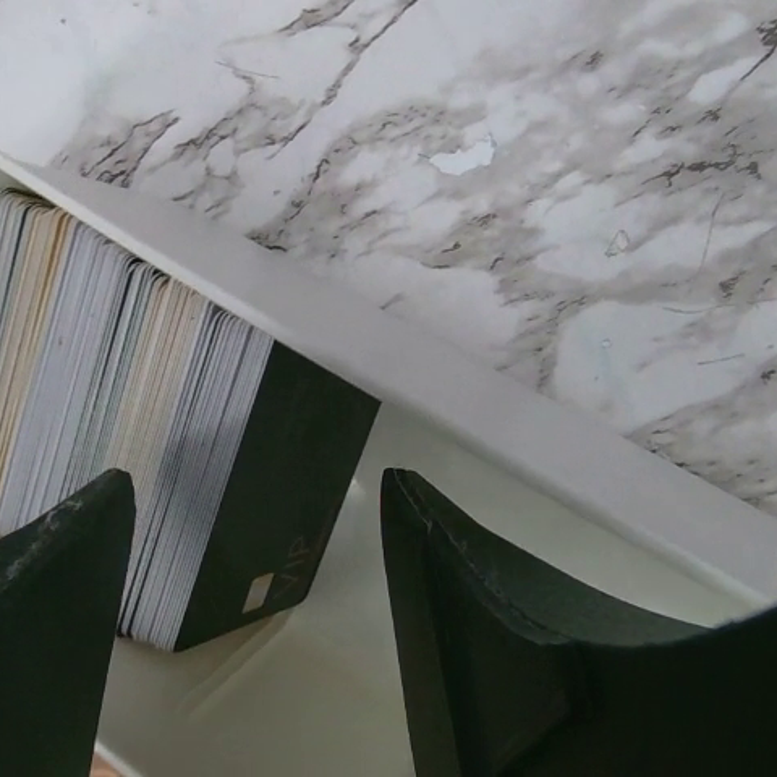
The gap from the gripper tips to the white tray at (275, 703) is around 7 cm.
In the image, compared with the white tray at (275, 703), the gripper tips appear higher.
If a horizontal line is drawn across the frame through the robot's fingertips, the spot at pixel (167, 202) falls above it.
